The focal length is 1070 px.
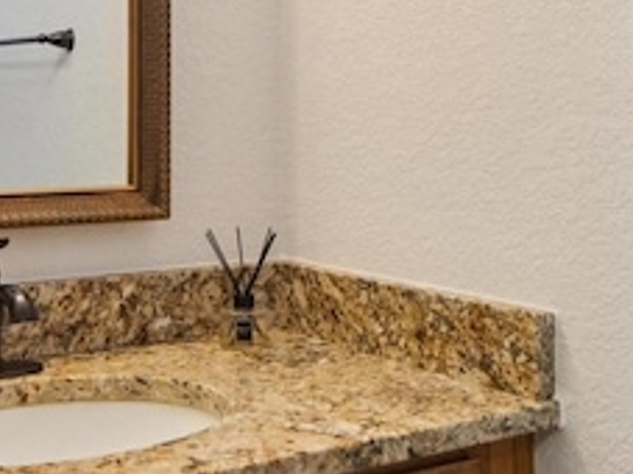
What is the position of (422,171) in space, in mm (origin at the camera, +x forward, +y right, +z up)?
(1504, 146, 94)

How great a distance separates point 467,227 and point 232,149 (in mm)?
448

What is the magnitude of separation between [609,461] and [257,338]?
58 centimetres

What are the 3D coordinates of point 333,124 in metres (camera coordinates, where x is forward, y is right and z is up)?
(1.65, 0.02, 0.18)

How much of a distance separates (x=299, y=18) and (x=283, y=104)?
0.15 metres

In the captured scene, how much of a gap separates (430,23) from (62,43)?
0.53m

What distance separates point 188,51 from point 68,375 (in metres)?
0.53

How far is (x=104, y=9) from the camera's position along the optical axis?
1.56 m

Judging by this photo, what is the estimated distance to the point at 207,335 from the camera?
5.51ft

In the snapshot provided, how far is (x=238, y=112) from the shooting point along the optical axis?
1.72m

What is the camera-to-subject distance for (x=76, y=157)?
156 centimetres

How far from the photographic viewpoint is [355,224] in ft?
5.36

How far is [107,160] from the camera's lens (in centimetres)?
159

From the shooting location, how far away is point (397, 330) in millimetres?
1549

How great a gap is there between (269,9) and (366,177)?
341 mm

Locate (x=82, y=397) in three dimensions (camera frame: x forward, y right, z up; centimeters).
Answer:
(143, -31, -21)

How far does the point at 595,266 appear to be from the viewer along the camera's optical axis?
1288mm

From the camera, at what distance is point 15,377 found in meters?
1.41
